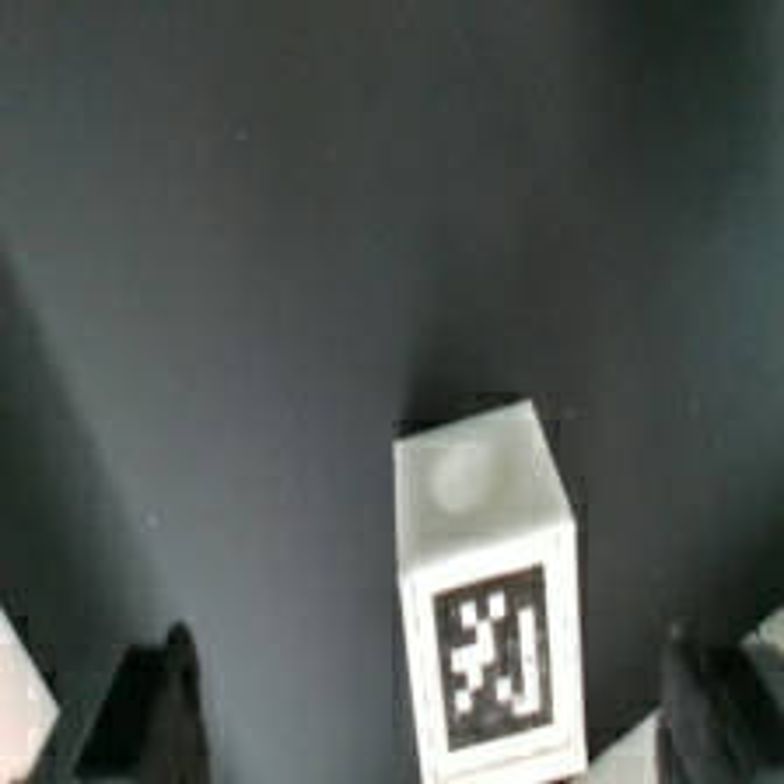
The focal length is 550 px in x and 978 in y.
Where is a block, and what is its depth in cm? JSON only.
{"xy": [484, 533], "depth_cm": 9.5}
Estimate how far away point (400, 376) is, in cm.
11.9
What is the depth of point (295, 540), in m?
0.13
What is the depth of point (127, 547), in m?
0.13
